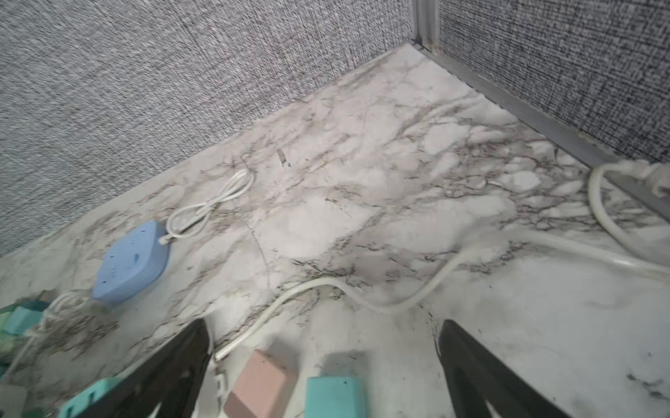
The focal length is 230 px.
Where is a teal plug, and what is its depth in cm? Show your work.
Pixel: (336, 395)
Opposite edges: (306, 397), (365, 397)
Apparent span = 365 − 306 = 59 px
True span ≈ 4.4 cm
Distance from the camera = focal length × true span / apparent span = 230 × 4.4 / 59 = 17.2 cm
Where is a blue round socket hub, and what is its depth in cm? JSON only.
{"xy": [136, 258], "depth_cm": 33.6}
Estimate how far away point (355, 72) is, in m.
0.463
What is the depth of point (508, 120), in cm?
27.8
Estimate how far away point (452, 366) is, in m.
0.087
